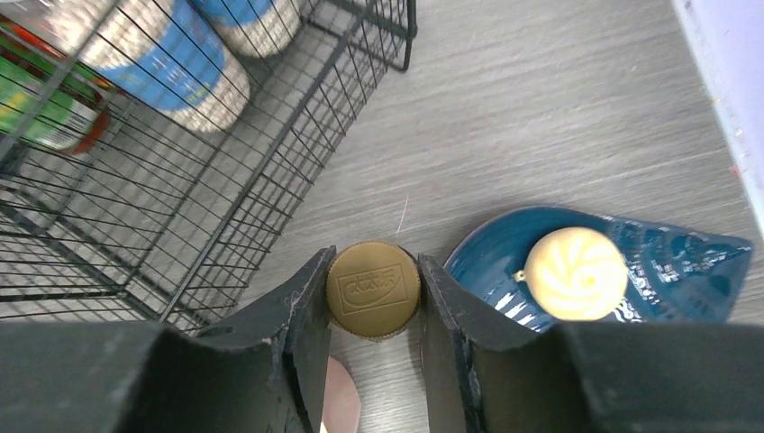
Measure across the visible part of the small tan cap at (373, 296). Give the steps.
Physical span ~ 2.8 cm
Opposite edges: (373, 242), (373, 338)
Apparent span = 338 - 242 = 96 px
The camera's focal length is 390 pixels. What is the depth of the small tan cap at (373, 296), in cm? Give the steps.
Depth = focal length * physical span / apparent span = 390 * 2.8 / 96 = 11.4 cm
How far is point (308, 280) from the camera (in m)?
0.110
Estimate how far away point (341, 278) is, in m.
0.116
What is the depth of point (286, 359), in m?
0.070
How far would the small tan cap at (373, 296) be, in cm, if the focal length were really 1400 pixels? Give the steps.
Depth = focal length * physical span / apparent span = 1400 * 2.8 / 96 = 40.8 cm
